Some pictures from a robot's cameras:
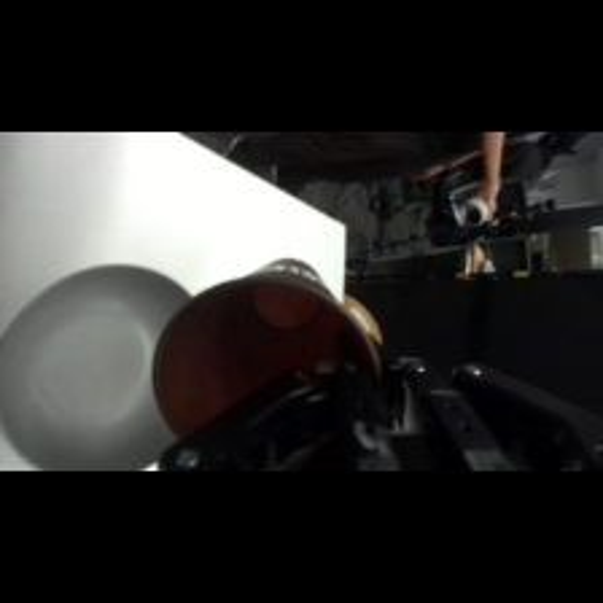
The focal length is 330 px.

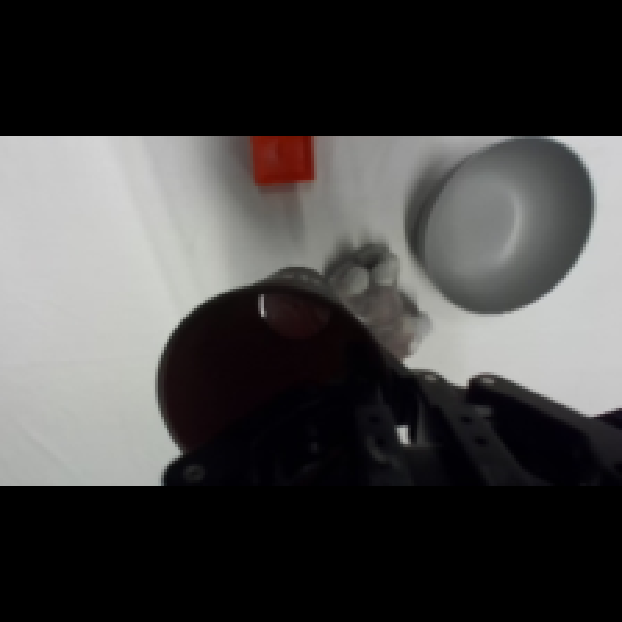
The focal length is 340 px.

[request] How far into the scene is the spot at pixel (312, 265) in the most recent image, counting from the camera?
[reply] The spot at pixel (312, 265) in the most recent image appears at a camera distance of 39.4 cm.
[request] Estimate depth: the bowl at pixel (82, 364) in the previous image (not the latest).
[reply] The bowl at pixel (82, 364) in the previous image (not the latest) has a depth from the camera of 28.7 cm.
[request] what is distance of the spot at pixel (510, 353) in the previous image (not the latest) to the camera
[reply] The camera sees the spot at pixel (510, 353) in the previous image (not the latest) at a depth of 100.5 cm.
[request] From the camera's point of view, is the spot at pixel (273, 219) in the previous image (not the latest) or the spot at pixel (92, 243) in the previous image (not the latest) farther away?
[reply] Comparing how far the spot at pixel (92, 243) in the previous image (not the latest) and the spot at pixel (273, 219) in the previous image (not the latest) are from the camera, the farther is the spot at pixel (273, 219) in the previous image (not the latest).
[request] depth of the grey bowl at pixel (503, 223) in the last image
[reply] In camera coordinates, the grey bowl at pixel (503, 223) in the last image has a depth of 38.9 cm.
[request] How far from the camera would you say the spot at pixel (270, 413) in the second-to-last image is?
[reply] The spot at pixel (270, 413) in the second-to-last image has a depth from the camera of 9.9 cm.
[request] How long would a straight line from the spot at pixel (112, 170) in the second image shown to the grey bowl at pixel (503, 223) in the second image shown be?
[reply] A straight line from the spot at pixel (112, 170) in the second image shown to the grey bowl at pixel (503, 223) in the second image shown would be 43.1 cm long.
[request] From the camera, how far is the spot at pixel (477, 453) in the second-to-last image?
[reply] The distance between the lens and the spot at pixel (477, 453) in the second-to-last image is 7.5 cm.
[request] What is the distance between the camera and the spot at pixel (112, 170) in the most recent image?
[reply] The camera is separated from the spot at pixel (112, 170) in the most recent image by 34.4 cm.
